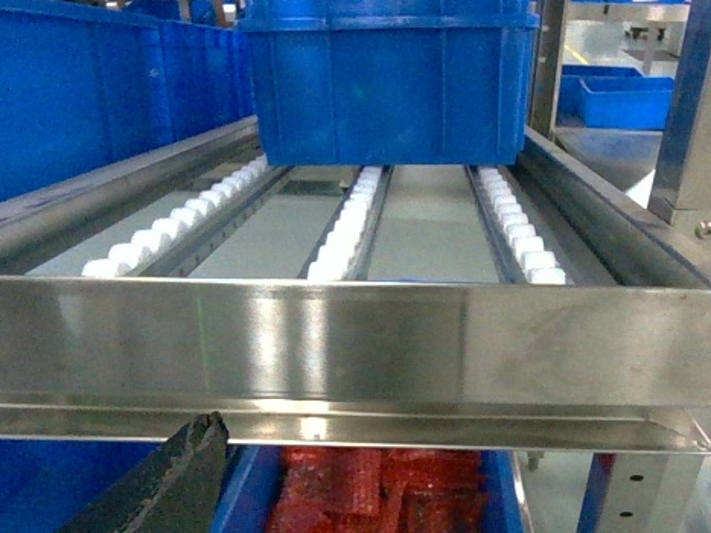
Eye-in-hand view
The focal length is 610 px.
between the spot at pixel column 550, row 14 and the spot at pixel column 685, row 175 which is further from camera
The spot at pixel column 550, row 14 sits farther back.
dist the spot at pixel column 544, row 341 to the spot at pixel column 392, row 69?
Best guess: 49.9 cm.
Can you see whether the spot at pixel column 544, row 341 or the spot at pixel column 175, row 73 is farther from the camera?
It's the spot at pixel column 175, row 73.
From where this photo was taken, how far away is the spot at pixel column 585, row 264?
Maybe 45.2 cm.
depth from camera for the spot at pixel column 500, row 60
The spot at pixel column 500, row 60 sits about 69.2 cm away.
Can you estimate how far the spot at pixel column 550, row 14 is from the spot at pixel column 175, row 73?
The distance is about 56.0 cm.
How far away from the viewer does the spot at pixel column 392, row 69 sit?
Its depth is about 71.7 cm.
distance the spot at pixel column 685, row 175 and the spot at pixel column 500, row 60
approx 35.7 cm
